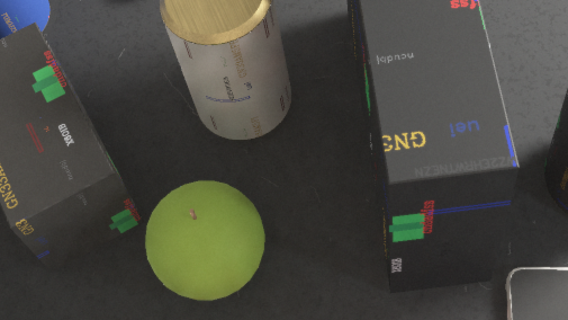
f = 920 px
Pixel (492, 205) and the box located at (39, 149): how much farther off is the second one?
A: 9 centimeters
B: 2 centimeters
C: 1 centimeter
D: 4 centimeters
A

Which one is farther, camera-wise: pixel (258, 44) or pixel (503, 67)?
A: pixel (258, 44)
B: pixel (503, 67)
B

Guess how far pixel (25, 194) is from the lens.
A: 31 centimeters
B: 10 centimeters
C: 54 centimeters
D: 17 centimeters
C

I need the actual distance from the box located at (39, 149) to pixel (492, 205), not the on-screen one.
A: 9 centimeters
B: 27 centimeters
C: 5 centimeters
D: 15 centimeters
B

